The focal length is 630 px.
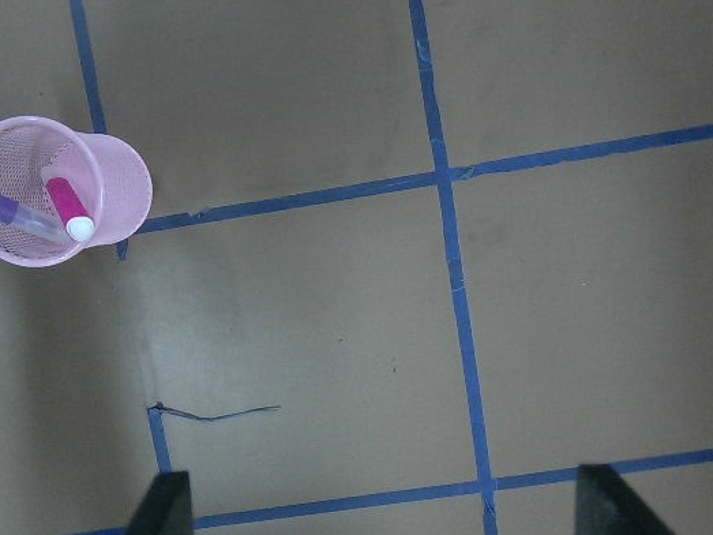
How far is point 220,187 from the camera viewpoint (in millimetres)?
466

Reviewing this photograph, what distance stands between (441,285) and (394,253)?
0.139ft

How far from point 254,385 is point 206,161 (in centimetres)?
17.3

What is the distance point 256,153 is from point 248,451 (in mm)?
229

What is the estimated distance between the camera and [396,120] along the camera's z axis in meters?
0.458

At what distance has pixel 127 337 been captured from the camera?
1.586 feet

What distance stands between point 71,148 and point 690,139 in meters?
0.441

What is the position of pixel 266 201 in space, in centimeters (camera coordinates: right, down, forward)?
(-6.7, -4.9, 46.8)

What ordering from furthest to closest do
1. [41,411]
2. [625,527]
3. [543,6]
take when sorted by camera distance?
1. [41,411]
2. [543,6]
3. [625,527]

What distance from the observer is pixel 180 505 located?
13.5 centimetres

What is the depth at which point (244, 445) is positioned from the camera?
49.4 centimetres

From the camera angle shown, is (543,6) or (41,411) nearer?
(543,6)

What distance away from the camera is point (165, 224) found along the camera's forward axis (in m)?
0.471

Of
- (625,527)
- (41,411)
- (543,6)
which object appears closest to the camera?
(625,527)

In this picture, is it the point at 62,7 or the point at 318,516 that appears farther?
the point at 318,516

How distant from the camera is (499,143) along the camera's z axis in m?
0.459

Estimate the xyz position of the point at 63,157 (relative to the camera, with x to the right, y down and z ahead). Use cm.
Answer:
(-21.2, -8.0, 45.1)

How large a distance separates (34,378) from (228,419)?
15.6 cm

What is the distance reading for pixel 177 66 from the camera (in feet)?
1.492

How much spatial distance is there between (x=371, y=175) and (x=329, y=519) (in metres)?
0.269

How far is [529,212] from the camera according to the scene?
46.6 cm

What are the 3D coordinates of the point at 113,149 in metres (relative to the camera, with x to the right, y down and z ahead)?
(-0.162, -0.079, 0.416)

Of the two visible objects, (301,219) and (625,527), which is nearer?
(625,527)
